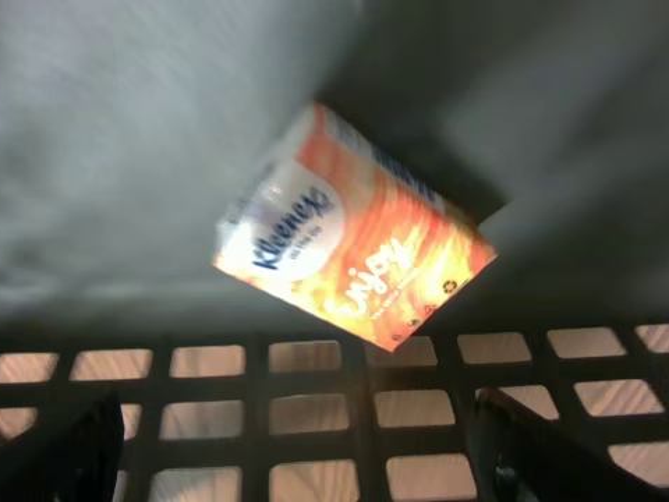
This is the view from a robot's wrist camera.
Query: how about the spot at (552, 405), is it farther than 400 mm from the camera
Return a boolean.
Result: false
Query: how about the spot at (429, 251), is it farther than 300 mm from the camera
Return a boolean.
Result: false
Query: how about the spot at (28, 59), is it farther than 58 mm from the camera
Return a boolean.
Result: true
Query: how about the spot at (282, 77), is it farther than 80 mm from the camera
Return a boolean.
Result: true
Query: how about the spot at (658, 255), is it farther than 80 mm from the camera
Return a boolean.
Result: true
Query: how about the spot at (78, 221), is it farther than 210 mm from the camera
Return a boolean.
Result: false
